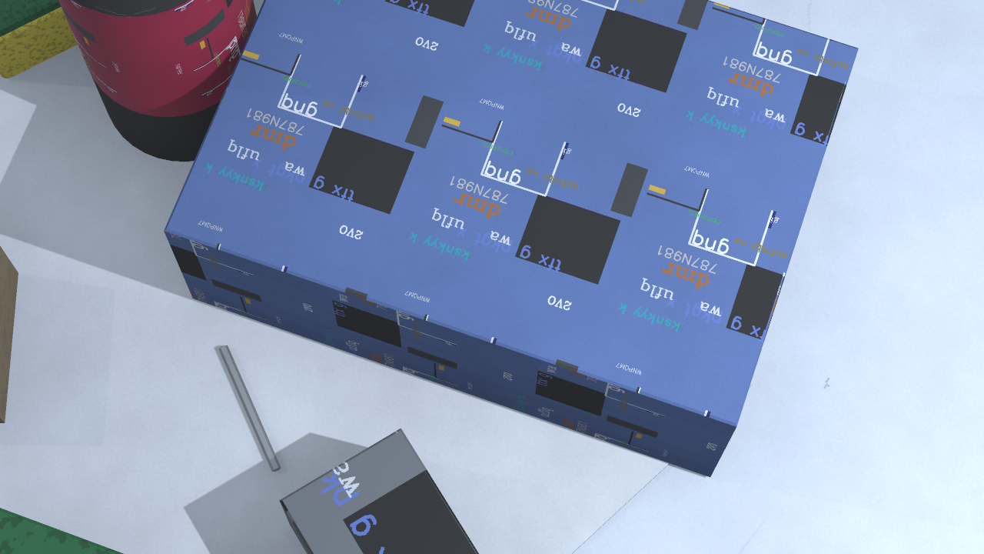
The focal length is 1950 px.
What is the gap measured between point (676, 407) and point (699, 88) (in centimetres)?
10.7

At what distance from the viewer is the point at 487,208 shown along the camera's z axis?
61.7 cm

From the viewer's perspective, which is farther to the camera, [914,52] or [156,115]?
[914,52]

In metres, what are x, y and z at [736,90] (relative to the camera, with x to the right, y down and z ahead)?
(0.079, -0.060, 0.631)

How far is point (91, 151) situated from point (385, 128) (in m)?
0.130

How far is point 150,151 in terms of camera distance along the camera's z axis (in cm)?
69.3

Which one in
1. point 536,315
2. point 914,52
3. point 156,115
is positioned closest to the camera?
point 536,315

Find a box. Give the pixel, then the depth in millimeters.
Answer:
(521, 198), 618 millimeters

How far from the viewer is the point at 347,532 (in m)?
0.614

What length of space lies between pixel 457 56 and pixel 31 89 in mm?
170

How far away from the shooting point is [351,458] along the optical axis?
0.622m

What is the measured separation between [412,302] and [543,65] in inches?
3.59

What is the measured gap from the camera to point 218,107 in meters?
0.627

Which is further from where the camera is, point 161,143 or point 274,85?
point 161,143

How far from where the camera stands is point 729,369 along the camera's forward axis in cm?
60.1

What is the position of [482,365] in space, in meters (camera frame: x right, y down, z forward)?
(-0.003, 0.029, 0.631)

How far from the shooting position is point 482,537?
0.654 meters

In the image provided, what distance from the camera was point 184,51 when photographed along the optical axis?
61.6 centimetres
